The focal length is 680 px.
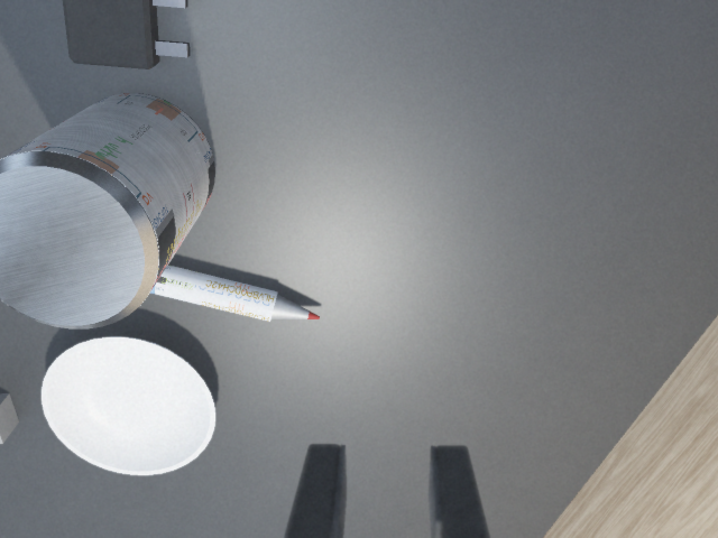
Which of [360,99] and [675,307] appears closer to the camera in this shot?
[360,99]

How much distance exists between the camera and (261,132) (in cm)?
34.8

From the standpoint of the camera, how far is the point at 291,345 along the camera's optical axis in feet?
1.329

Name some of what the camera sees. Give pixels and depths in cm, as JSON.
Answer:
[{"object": "can", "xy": [89, 211], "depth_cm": 25.1}, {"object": "marker", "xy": [228, 295], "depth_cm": 37.3}, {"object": "plug", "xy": [119, 33], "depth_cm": 31.4}, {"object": "bowl", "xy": [128, 406], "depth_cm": 42.2}]

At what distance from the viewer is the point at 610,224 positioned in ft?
1.200

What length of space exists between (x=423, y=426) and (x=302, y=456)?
0.270 feet

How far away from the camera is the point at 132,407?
1.387 feet

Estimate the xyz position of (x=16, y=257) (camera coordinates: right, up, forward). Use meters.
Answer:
(-0.129, 0.004, 0.260)

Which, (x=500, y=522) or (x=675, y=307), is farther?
(x=500, y=522)

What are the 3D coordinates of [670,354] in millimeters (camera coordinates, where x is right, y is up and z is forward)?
(188, -52, 402)

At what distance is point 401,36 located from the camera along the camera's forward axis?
0.326 meters

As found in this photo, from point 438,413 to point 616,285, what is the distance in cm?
13.4

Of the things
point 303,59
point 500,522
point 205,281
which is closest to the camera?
point 303,59

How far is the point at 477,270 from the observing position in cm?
38.0

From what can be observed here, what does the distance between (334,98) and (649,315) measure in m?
0.220

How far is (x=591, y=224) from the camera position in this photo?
36.6 cm

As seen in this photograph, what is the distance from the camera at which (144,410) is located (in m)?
0.424

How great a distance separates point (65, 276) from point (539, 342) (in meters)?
0.262
